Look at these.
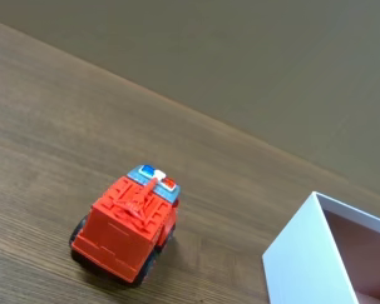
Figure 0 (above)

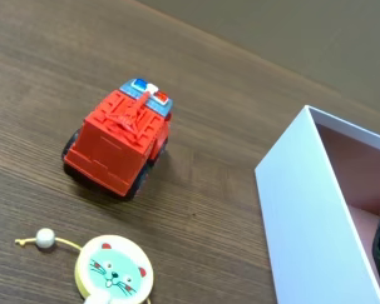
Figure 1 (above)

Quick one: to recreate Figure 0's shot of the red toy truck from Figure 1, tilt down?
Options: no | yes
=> no
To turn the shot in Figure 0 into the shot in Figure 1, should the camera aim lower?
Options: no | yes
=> yes
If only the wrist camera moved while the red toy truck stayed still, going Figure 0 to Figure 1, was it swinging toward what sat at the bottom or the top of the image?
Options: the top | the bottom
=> the bottom
